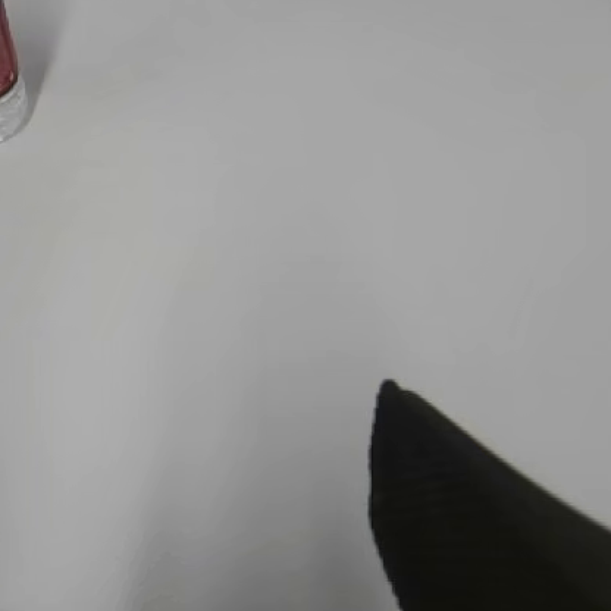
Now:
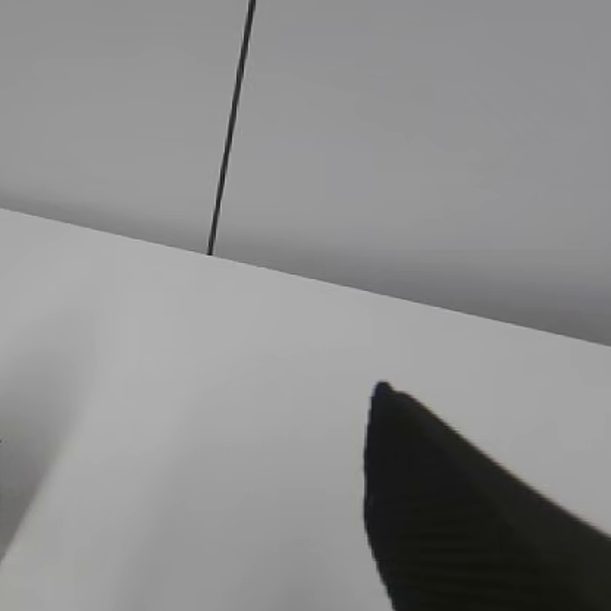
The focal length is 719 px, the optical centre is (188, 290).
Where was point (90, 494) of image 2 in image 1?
[84, 62]
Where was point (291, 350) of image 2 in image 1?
out of view
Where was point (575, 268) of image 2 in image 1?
out of view
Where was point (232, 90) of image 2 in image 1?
out of view
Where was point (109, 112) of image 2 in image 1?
out of view
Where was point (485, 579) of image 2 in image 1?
on the gripper
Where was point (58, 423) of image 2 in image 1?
[49, 26]
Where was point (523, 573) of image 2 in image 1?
on the gripper
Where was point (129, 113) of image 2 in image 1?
out of view
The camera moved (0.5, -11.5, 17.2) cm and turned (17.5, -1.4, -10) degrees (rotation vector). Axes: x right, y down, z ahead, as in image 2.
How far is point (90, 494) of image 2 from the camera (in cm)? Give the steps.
Match in image 1: (84, 62)
Lens distortion: small
With the camera's turn undone = (84, 62) rotated by (-17.5, 1.4, 10) degrees = (127, 276)
Shift in y = 276 - 494 = -218 px
Pixels from centre = 276 - 290 = -14 px
Depth = (focal length * move down - pixels from centre * move ahead) / shift = (719 * (-11.5) - (-14) * 17.2) / (-218) = (-8268.5 - (-240.8)) / (-218) = -8027.7 / (-218) = 36.8 cm
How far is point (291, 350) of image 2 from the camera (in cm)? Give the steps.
Match in image 1: out of view, so can't triangulate
Depth by eye: about 47.8 cm
